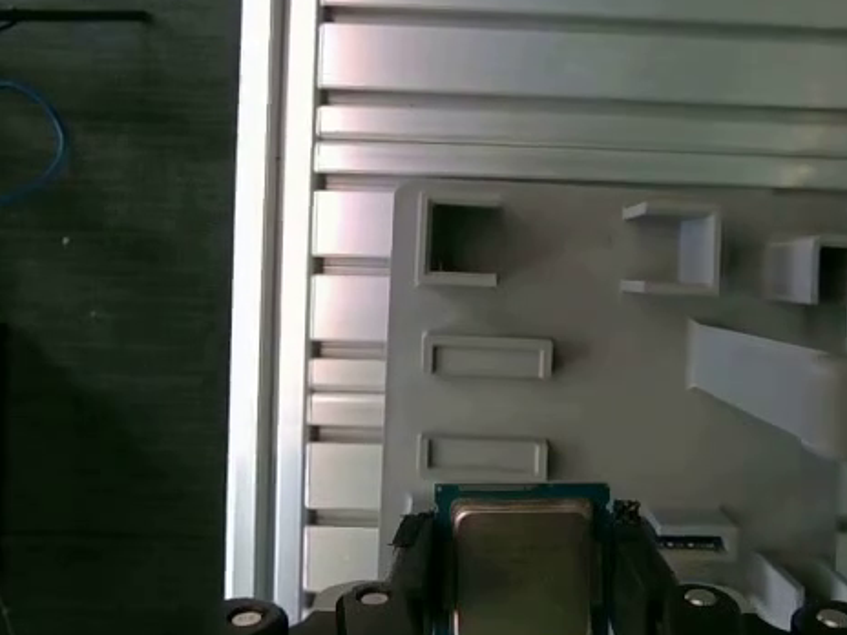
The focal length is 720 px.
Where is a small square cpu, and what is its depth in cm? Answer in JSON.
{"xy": [522, 564], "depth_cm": 14.9}
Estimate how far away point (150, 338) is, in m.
1.174
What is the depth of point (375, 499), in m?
0.341
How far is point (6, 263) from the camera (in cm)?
117.0
